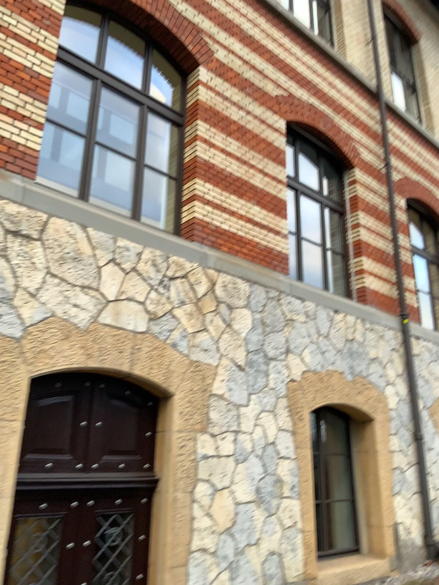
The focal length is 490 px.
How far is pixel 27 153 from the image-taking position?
4.18m

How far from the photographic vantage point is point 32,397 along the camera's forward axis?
3.78m

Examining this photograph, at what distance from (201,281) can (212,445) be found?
1602mm

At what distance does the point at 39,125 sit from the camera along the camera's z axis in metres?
4.30

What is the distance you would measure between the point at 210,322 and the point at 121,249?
1185mm

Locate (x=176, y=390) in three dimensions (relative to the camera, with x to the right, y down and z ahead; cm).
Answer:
(-39, 96, 445)

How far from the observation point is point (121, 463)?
4.20 metres

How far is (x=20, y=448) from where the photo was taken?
11.8ft

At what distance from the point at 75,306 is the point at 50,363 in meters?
0.51

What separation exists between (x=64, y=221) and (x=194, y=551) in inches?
118

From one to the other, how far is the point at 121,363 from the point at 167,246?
4.22ft

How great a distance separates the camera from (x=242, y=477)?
4.70 meters

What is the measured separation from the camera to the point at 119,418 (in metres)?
4.29

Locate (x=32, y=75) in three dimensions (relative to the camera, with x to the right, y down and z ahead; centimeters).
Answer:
(-167, -189, 435)

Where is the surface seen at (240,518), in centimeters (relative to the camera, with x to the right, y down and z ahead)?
(20, 218, 456)

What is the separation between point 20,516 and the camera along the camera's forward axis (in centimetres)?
354

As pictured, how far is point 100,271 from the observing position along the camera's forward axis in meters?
4.21
